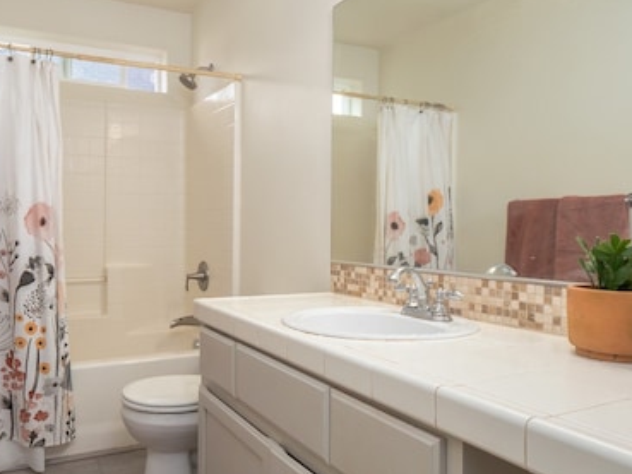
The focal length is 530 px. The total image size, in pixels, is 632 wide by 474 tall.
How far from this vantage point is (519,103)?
150cm

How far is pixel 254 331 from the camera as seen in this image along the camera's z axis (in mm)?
1433

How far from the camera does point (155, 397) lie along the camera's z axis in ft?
6.86

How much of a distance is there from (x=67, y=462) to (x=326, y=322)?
1590mm

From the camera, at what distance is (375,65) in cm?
192

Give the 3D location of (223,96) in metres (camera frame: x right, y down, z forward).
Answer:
(-0.53, -0.79, 2.98)

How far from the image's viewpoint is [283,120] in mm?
2433

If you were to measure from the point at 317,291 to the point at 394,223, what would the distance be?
19.0 inches

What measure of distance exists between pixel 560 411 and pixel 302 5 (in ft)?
6.47

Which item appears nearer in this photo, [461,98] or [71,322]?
[461,98]

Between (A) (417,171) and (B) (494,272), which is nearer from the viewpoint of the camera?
(B) (494,272)

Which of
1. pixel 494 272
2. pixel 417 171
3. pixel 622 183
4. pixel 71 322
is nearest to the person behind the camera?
pixel 622 183

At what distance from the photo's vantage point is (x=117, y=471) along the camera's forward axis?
7.57 feet

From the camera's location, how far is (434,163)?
175 cm

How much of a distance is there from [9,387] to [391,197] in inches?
72.4

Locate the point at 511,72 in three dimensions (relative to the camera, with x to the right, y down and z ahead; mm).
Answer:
(514, -442, 1518)

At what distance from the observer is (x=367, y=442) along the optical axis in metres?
1.03

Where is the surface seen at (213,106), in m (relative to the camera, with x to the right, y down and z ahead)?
(-0.62, -0.77, 3.13)

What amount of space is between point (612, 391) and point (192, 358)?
2141 millimetres

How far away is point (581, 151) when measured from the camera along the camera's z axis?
136 centimetres

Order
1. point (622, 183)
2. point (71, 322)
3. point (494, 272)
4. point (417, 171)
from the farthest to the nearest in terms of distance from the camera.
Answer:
point (71, 322) → point (417, 171) → point (494, 272) → point (622, 183)

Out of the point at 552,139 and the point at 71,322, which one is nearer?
the point at 552,139

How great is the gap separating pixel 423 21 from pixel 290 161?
2.80ft
